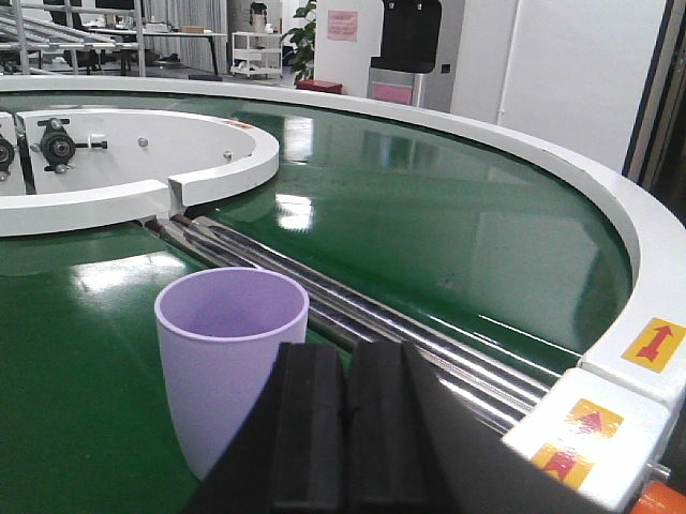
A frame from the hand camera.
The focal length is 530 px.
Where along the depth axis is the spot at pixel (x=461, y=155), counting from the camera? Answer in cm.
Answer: 106.1 centimeters
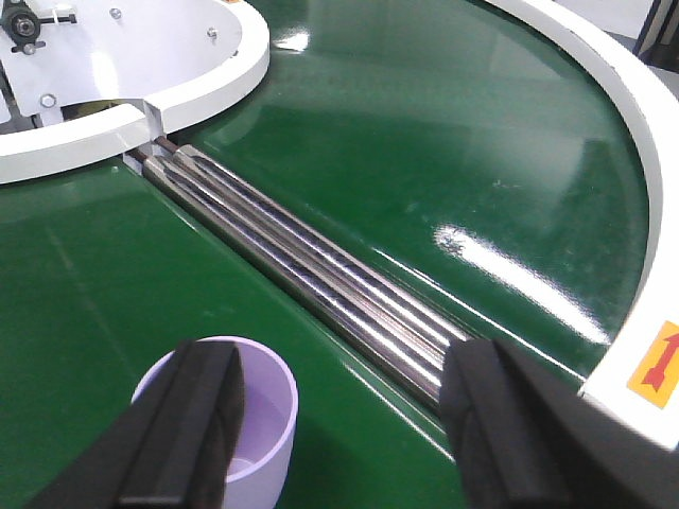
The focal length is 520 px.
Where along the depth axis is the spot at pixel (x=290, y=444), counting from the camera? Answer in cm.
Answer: 26.0 centimeters
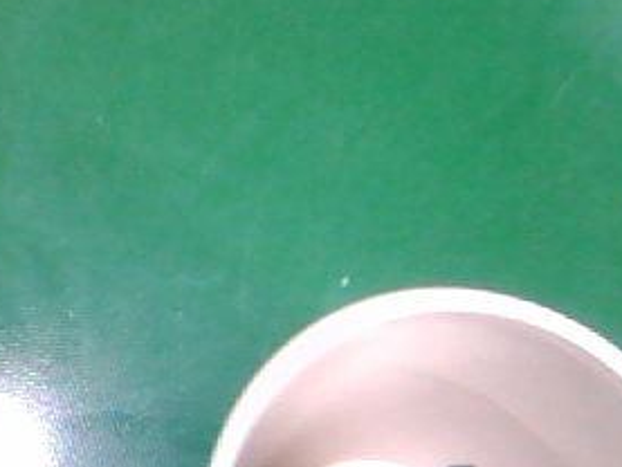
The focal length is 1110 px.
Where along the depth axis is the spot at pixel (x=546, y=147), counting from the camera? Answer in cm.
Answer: 31.0 centimeters
